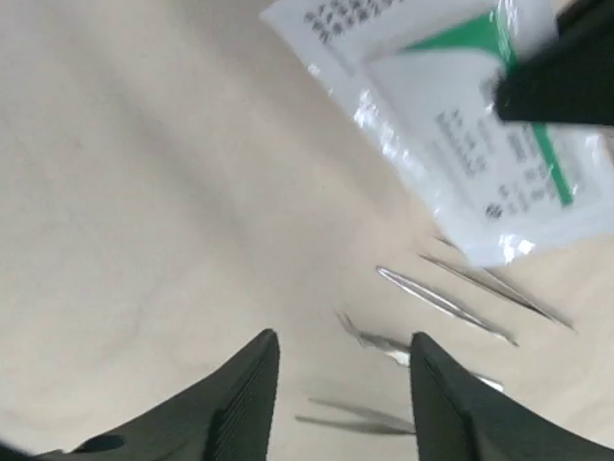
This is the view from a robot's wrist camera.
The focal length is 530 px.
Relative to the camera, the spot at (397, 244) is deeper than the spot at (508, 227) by 8cm.
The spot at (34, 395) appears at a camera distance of 26cm.
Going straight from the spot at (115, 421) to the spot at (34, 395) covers 4cm.
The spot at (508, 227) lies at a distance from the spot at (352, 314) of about 11cm.
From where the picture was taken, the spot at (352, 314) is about 27cm away.
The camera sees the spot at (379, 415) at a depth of 30cm.
